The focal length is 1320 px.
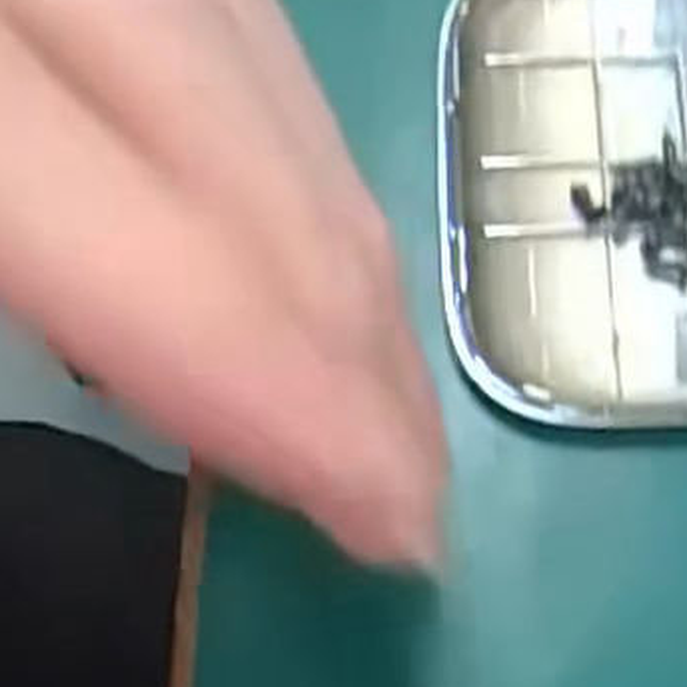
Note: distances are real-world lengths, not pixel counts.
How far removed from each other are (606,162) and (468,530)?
0.185 ft

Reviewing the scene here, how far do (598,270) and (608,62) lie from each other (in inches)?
1.24

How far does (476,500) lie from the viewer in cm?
17.1

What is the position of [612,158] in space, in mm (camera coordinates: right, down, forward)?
(38, -26, 187)

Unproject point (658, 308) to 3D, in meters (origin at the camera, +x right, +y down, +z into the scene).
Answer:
(0.043, -0.005, 0.180)

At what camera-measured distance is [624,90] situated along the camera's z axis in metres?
0.190

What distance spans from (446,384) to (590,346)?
21 mm

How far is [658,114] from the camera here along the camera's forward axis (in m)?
0.188

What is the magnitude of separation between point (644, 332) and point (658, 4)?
5.0 cm

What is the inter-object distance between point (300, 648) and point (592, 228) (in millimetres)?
70

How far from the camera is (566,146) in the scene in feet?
0.617

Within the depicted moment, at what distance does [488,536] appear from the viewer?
0.171m

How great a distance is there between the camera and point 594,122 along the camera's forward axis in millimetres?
189

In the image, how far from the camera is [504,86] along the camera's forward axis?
0.191 metres

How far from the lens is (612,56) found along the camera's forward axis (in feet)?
0.628

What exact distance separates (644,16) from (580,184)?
2.8cm

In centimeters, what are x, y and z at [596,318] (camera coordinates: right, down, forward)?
(3.4, -0.4, 17.9)

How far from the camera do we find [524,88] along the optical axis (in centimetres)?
19.1
